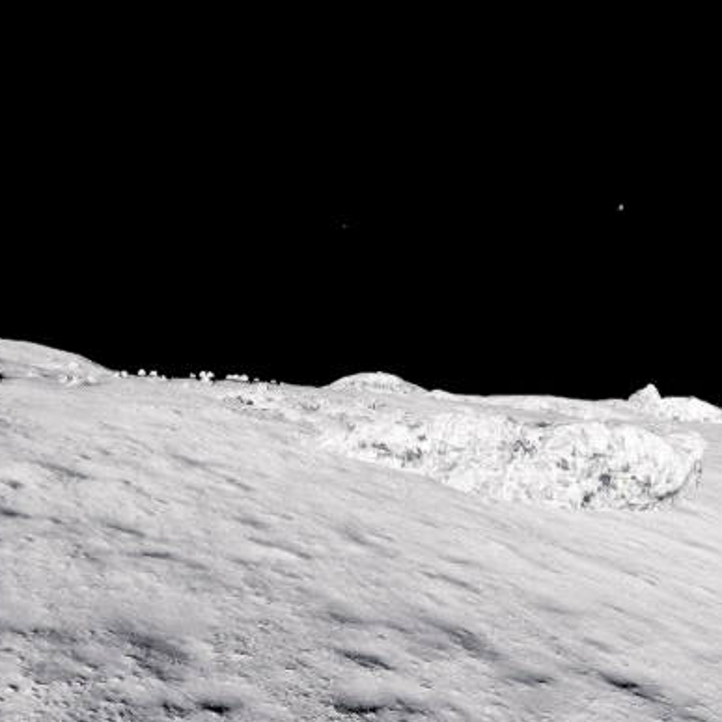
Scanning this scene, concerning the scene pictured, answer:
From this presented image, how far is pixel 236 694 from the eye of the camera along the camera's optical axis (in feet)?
19.5

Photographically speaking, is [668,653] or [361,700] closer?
[361,700]

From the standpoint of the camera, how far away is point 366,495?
50.0ft

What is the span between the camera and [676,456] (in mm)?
17398

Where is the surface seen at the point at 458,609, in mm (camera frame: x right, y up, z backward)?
(1574, -3951, -9377)

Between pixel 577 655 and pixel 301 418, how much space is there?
1490cm

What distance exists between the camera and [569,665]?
8.17 meters

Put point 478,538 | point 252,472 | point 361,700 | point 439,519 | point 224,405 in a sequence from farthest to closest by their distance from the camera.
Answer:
point 224,405, point 252,472, point 439,519, point 478,538, point 361,700

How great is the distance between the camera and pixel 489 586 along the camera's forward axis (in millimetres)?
10571

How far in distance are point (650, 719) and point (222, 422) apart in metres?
16.0

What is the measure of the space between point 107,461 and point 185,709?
9872 mm

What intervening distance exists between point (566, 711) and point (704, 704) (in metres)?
2.53

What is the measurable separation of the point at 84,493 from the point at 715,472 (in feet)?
73.3

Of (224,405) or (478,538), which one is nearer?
(478,538)

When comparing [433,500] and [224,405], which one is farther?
[224,405]

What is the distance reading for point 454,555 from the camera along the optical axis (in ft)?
39.5

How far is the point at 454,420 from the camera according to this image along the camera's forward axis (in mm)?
18527

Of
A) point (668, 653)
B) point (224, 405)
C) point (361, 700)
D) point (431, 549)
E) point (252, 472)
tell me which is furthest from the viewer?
point (224, 405)

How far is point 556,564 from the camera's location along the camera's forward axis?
12.6m

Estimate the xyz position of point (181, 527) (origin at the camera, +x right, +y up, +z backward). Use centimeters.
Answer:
(-309, -296, -1096)

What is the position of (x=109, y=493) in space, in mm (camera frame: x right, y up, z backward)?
(-4792, -2603, -12165)

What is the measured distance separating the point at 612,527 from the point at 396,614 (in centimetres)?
976

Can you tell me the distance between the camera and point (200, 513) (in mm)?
11860
